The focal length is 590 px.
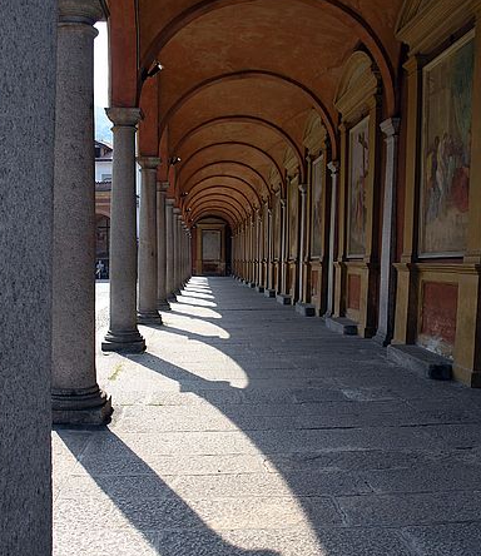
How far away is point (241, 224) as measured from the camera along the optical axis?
142 feet

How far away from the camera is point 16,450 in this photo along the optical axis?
4.13 feet

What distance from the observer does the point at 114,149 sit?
7.78 meters

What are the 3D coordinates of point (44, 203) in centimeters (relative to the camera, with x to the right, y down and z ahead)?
(-46, -18, 142)

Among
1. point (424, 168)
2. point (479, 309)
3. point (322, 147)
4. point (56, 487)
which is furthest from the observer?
point (322, 147)

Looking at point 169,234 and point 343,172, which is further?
point 169,234

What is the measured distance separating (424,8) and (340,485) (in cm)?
681

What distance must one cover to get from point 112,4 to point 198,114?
8868 millimetres

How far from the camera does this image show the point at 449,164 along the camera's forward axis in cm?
727

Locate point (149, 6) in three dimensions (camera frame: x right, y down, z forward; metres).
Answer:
(-1.32, -3.95, 8.85)

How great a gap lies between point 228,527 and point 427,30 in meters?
7.20

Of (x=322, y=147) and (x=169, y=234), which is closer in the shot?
(x=322, y=147)

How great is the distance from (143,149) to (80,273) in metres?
7.83

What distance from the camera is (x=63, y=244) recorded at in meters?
4.60

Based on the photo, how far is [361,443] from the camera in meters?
4.16

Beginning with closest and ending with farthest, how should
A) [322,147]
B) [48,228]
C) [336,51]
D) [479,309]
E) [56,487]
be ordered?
1. [48,228]
2. [56,487]
3. [479,309]
4. [336,51]
5. [322,147]

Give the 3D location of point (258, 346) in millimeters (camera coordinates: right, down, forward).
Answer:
(281, 1055, 9094)

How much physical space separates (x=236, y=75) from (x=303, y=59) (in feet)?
5.39

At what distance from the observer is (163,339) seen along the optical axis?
9.60 metres

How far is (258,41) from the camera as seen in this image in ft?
39.9

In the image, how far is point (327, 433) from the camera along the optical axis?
14.5 ft

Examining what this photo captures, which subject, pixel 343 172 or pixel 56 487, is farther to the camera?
pixel 343 172

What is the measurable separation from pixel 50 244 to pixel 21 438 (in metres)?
0.47
